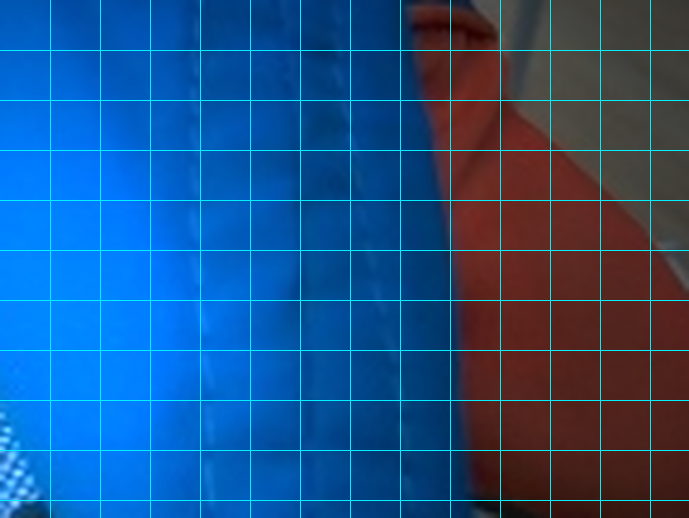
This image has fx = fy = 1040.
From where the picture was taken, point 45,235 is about 0.075 m away.
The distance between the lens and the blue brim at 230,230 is 0.073 m.
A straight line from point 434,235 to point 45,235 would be 0.029 m long.
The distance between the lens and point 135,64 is 0.080 m.
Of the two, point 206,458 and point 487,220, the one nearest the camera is point 206,458.
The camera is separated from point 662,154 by 0.439 m.
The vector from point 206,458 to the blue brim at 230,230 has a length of 0.016 m.
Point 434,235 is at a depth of 0.078 m.
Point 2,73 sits 0.083 m from the camera.
